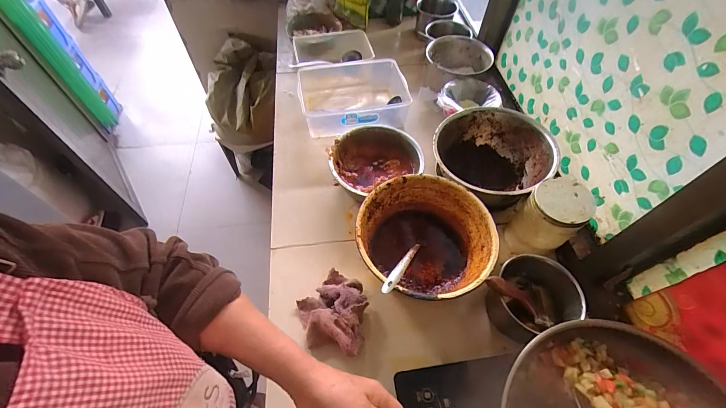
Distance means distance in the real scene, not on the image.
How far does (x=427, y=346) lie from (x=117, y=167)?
2.043m

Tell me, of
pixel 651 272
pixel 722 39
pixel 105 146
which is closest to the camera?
pixel 722 39

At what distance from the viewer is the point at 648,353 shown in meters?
0.474

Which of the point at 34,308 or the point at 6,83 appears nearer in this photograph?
the point at 34,308

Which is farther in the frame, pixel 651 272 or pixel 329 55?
pixel 329 55

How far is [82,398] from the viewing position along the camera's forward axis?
0.661 ft

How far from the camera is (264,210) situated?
176.5cm

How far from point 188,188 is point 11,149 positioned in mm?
711

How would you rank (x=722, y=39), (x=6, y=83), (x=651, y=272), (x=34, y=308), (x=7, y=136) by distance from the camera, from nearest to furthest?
1. (x=34, y=308)
2. (x=722, y=39)
3. (x=651, y=272)
4. (x=6, y=83)
5. (x=7, y=136)

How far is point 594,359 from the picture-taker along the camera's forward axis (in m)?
0.482

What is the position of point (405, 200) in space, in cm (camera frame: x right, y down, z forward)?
(9.1, -0.8, 69.5)

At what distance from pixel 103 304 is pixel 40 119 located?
133.7 centimetres

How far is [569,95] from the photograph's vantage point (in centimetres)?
71.3

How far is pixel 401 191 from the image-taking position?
0.672 m

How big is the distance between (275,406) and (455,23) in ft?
3.927

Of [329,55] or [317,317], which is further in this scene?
[329,55]

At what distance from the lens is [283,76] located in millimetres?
1076

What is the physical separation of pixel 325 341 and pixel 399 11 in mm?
1207

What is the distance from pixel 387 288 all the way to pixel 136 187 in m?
1.969

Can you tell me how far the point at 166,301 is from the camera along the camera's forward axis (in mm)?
358

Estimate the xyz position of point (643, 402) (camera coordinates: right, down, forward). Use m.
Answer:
(0.376, 0.266, 0.437)

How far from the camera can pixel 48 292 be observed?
0.210m

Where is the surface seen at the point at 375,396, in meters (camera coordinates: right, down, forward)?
(0.015, 0.220, 0.372)
